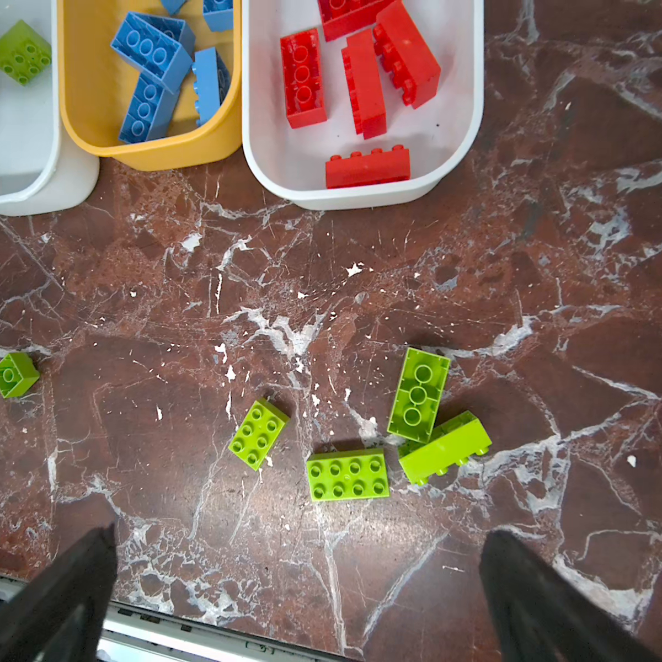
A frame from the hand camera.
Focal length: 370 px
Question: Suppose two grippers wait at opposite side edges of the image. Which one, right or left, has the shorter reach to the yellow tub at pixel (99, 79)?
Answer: Left.

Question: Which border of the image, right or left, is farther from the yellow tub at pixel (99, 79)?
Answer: Right.

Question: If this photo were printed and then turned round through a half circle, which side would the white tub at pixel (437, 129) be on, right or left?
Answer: Left.

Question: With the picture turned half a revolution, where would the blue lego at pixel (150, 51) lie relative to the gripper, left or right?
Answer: Right.

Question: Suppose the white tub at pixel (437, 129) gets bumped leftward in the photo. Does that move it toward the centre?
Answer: Yes.

